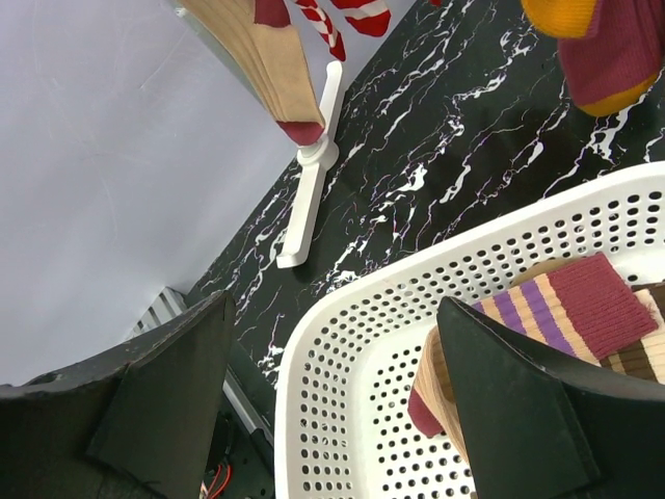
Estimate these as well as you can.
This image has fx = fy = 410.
> Along the approach vector, what's the offset from the TCP to the striped sock near 582,307, in metres? No need to be exact. Format: JSON
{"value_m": 0.07}
> In the direction the fingers point, how far is the white basket near 353,353 ahead of the jaws, in metres? No need to be exact. Format: JSON
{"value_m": 0.10}
> Which direction and how far sideways to align the fingertips with the white basket near 353,353, in metres? No need to be exact. Format: JSON Positive means right.
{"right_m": 0.02}
> What side-to-side motion aligns the claw with the striped sock near 582,307, in metres? No need to be exact. Format: JSON Count right as positive.
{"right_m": 0.17}
